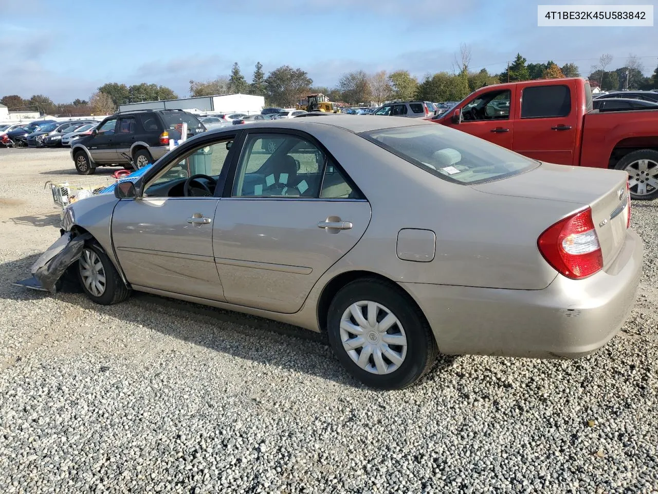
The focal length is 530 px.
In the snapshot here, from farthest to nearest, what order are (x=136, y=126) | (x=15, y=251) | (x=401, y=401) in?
1. (x=136, y=126)
2. (x=15, y=251)
3. (x=401, y=401)

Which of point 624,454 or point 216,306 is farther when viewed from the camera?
point 216,306

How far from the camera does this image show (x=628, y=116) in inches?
304

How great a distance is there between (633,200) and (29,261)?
8.61 meters

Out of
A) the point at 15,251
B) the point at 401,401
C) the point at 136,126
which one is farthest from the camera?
the point at 136,126

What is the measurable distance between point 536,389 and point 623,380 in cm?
53

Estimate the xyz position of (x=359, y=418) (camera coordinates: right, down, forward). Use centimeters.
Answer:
(17, 97, 302)

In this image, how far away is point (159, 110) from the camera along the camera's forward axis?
604 inches

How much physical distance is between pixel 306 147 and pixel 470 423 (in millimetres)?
1966

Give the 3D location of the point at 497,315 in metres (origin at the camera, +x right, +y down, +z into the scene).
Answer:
(0.87, 0.35, 2.74)

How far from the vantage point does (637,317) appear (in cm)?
404

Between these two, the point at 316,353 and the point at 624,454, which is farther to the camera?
the point at 316,353

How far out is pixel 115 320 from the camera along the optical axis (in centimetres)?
461

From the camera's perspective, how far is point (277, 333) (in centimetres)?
422

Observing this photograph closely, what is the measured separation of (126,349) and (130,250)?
0.84 metres

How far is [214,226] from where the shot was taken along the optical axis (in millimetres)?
3783

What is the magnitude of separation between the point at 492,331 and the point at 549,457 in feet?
2.15

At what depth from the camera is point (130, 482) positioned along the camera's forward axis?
259 centimetres

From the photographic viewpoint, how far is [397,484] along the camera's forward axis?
249 cm

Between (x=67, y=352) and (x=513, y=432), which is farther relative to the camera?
(x=67, y=352)

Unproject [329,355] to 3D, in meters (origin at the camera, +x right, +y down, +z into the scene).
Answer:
(0.00, 0.77, 3.81)

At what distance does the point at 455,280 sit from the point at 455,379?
0.88 metres

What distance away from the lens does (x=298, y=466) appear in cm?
265
